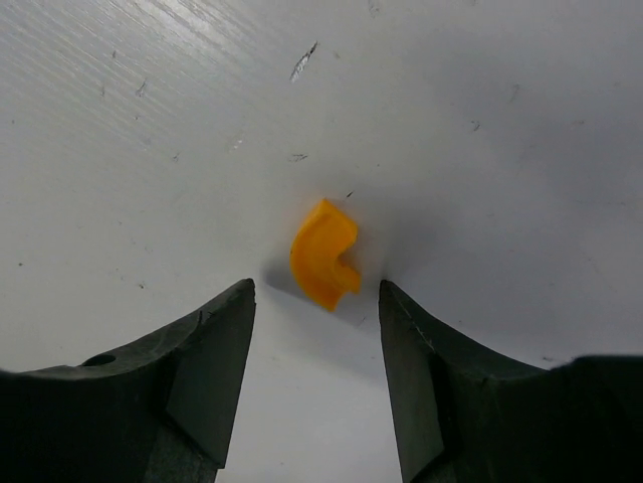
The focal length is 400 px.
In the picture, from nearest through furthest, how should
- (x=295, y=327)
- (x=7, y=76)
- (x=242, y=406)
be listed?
(x=7, y=76), (x=295, y=327), (x=242, y=406)

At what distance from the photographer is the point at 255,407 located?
0.217 metres

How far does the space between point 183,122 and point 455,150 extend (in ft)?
0.268

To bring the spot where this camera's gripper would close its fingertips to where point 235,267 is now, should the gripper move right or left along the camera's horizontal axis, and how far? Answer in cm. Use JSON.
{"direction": "left", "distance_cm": 3.1}

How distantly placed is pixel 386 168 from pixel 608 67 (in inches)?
2.33

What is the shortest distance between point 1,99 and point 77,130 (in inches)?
0.98

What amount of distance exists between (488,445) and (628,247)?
104 mm

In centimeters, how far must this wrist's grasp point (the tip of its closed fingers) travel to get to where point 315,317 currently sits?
2.0

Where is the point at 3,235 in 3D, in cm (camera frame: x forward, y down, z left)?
(16.6, -0.1, 13.9)

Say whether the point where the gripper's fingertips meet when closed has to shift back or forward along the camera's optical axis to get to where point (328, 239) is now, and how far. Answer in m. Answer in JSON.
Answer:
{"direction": "back", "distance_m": 0.018}

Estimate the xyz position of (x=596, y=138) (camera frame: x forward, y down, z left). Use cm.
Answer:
(10.4, -2.7, -7.1)

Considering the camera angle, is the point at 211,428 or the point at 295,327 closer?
the point at 211,428

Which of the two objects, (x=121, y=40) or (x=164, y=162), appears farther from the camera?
(x=164, y=162)

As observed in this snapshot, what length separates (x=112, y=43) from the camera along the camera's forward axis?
109mm

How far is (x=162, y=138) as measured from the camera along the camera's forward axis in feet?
0.409

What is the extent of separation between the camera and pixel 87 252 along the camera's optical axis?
16.3 centimetres

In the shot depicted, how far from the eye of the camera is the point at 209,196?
13.6 centimetres

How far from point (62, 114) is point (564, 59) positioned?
0.479ft

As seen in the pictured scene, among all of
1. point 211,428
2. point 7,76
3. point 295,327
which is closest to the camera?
point 211,428

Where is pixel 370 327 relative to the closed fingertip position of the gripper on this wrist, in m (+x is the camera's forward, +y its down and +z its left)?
(0.014, 0.018, -0.022)

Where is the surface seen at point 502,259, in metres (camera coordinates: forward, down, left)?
(0.131, 0.007, -0.058)

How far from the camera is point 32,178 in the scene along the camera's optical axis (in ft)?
0.472

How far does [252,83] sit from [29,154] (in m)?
0.090

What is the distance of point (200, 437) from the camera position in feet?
0.282

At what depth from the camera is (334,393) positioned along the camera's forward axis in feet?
0.646

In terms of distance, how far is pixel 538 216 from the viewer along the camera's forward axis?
0.394 ft

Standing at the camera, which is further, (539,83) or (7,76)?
(7,76)
